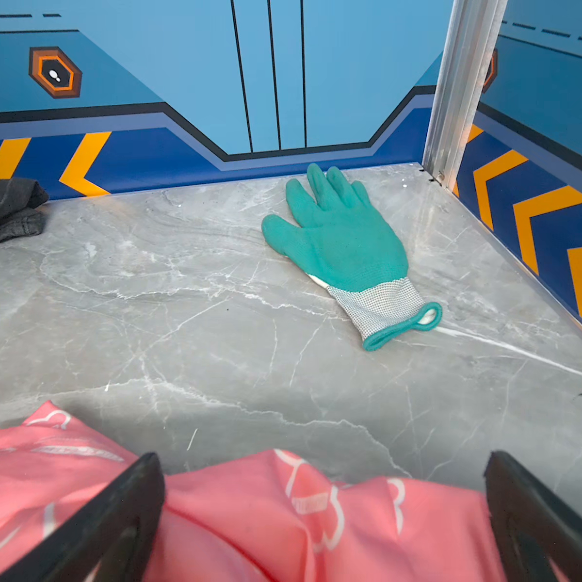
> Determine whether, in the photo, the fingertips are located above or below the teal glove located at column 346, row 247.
below
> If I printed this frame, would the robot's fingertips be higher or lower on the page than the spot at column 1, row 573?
higher
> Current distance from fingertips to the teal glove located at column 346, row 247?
20.1 centimetres
